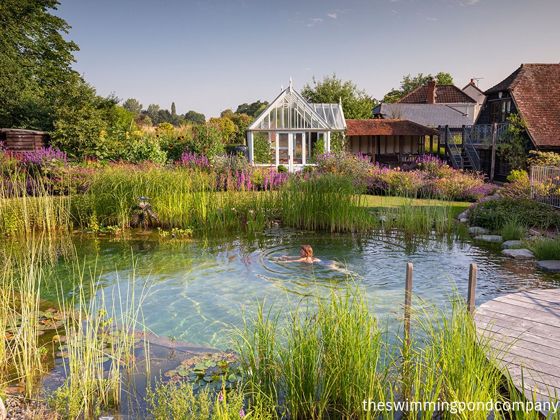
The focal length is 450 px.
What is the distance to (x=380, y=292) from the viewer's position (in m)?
6.94

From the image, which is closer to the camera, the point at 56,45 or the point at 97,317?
the point at 97,317

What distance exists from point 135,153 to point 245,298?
42.2 ft

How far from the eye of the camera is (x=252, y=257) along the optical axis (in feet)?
29.2

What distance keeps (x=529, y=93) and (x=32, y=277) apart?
2400 cm

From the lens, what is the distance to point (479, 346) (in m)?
3.06

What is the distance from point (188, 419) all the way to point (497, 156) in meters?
23.1

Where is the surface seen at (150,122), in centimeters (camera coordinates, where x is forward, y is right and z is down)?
(5088, -1451, -979)

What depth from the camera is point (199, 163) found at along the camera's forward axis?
14.2 m

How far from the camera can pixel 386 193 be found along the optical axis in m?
15.8

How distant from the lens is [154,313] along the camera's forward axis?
6.20 metres

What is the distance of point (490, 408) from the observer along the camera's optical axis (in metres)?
2.99

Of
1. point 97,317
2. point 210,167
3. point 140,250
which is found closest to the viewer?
point 97,317

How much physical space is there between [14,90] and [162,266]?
2418cm

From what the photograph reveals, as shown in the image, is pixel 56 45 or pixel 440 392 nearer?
pixel 440 392

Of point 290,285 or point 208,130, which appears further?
point 208,130

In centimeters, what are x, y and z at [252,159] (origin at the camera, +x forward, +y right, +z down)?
(2244, -134, -250)

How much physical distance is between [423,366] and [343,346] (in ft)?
1.99

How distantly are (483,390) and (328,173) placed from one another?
883 centimetres

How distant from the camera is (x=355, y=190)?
11.0 m

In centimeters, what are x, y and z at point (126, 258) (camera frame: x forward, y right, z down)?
(883, -298, 94)

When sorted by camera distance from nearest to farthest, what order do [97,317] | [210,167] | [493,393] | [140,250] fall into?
1. [493,393]
2. [97,317]
3. [140,250]
4. [210,167]

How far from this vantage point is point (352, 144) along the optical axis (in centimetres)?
3059
